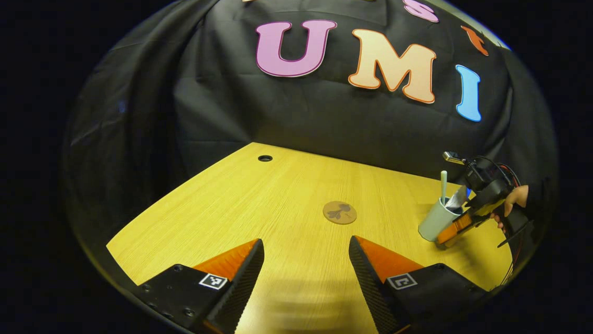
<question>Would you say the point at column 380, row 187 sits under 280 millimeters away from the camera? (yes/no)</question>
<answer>No.</answer>
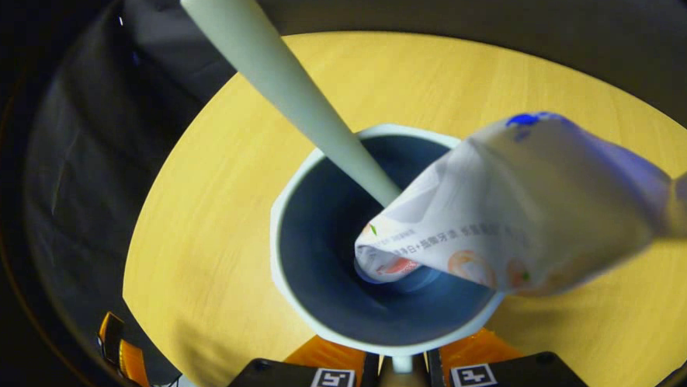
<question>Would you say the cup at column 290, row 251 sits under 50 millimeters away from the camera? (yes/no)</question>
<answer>No.</answer>
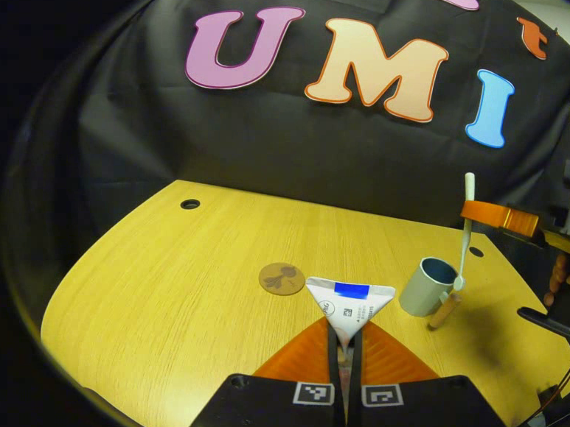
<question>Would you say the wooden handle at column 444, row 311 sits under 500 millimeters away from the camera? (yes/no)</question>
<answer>Yes.</answer>
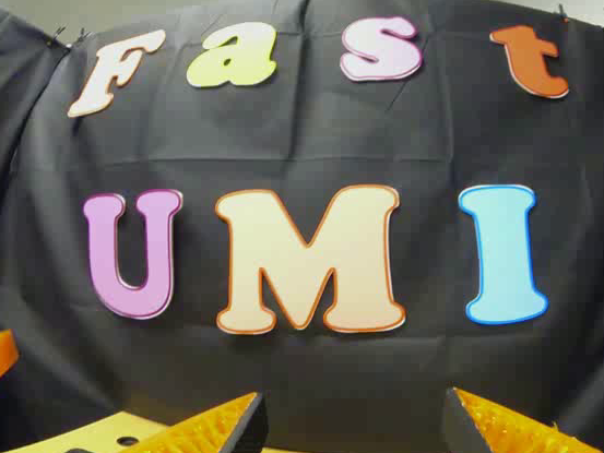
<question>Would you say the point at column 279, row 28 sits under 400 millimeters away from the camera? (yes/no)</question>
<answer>No.</answer>
